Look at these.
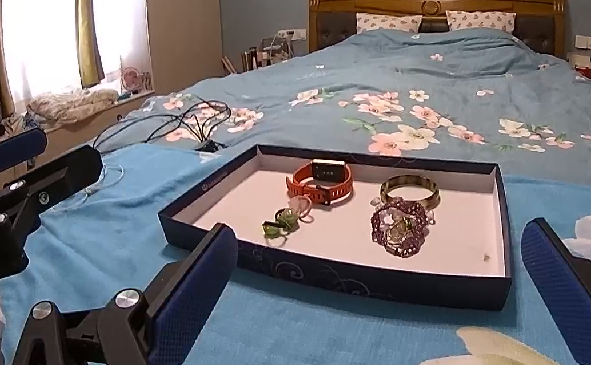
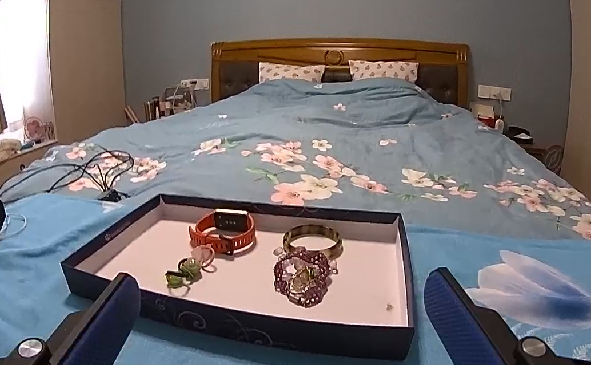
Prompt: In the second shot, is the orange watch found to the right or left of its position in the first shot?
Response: Left

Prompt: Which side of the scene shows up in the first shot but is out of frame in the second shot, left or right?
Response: Left

